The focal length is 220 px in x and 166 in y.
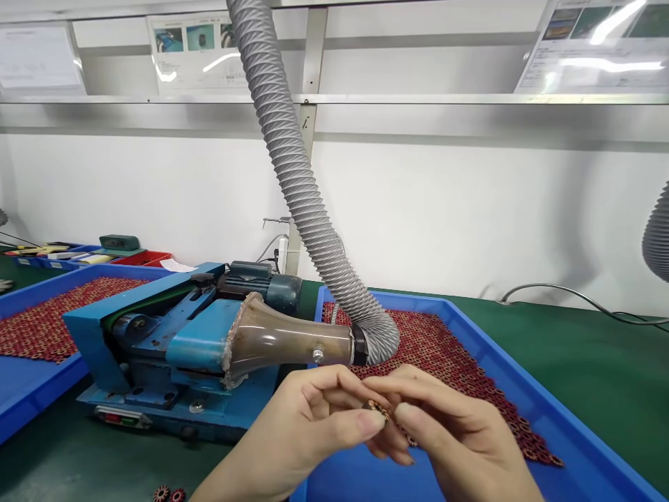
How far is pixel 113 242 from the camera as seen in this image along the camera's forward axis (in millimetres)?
782

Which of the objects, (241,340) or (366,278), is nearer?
(241,340)

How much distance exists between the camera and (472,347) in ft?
1.86

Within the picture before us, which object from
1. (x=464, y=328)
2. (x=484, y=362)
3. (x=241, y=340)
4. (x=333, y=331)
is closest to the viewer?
(x=241, y=340)

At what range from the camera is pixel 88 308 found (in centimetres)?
21.6

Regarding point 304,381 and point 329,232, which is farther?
point 329,232

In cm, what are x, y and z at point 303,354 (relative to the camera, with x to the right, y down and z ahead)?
(-4.6, 19.6, 30.7)

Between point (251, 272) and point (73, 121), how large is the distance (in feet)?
3.05

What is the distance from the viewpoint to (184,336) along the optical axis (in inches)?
9.67

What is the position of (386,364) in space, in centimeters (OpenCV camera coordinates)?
(10.3, 31.2, 48.0)

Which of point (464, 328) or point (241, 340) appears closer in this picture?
point (241, 340)

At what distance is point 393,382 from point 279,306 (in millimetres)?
363

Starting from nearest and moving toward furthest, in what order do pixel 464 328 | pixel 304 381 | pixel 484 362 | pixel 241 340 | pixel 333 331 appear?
pixel 304 381
pixel 241 340
pixel 333 331
pixel 484 362
pixel 464 328

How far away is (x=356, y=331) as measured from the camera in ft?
1.12

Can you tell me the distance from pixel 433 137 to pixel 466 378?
0.79m

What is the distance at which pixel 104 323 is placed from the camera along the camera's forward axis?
211 mm

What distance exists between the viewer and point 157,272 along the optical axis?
26.05 inches

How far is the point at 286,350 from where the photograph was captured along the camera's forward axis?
29.8 cm

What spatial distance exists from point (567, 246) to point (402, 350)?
776 mm

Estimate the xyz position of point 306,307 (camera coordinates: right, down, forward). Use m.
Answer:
(-0.087, 0.223, 0.636)

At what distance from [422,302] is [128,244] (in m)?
1.18

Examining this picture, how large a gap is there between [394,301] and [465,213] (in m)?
0.44

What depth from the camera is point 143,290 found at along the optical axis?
29.2 cm
